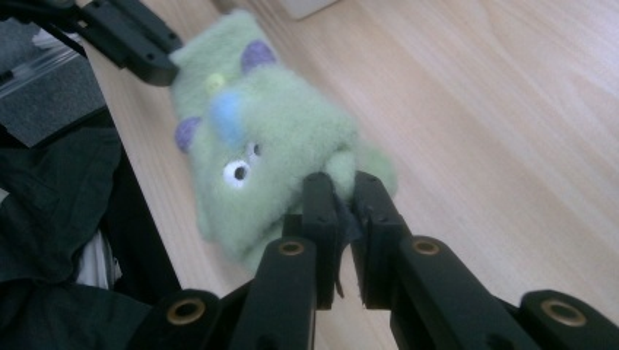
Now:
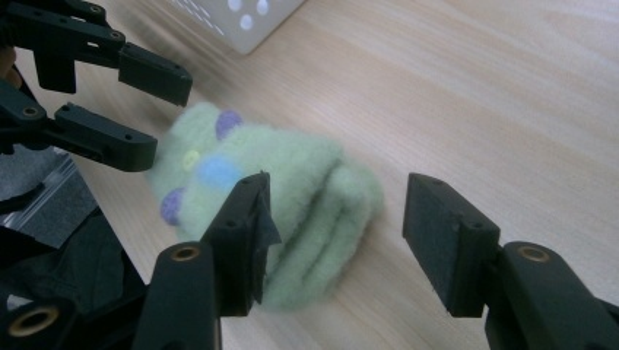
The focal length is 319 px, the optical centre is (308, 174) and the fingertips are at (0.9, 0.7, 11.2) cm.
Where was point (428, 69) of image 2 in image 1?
[461, 91]
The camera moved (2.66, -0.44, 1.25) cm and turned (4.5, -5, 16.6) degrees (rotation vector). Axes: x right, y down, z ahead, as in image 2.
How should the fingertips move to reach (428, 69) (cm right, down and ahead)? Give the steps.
Match in image 1: (461, 91)
Lens distortion: small
Without the rotation = (461, 91) rotated by (-4.5, 5, -16.6) degrees = (465, 69)
Parallax in x = 465 - 428 = 37 px
Pixels from centre = 465 - 308 = 157 px
Depth = (focal length × move right - pixels from centre × move ahead) / parallax = (319 × 2.66 - 157 × 1.25) / 37 = (848.54 - 196.25) / 37 = 652.29 / 37 = 17.6 cm
Right of the camera = (x - centre x) × depth / focal length = (428 - 308) × 17.6 / 319 = 6.6 cm
Down from the camera = (y - centre y) × depth / focal length = (69 - 174) × 17.6 / 319 = -5.8 cm
Offset = (right, down, depth) - fingertips = (6.6, -5.8, 17.6) - (0.9, 0.7, 11.2) = (5.7, -6.5, 6.4) cm
Would closing now pinch that exact spot? no
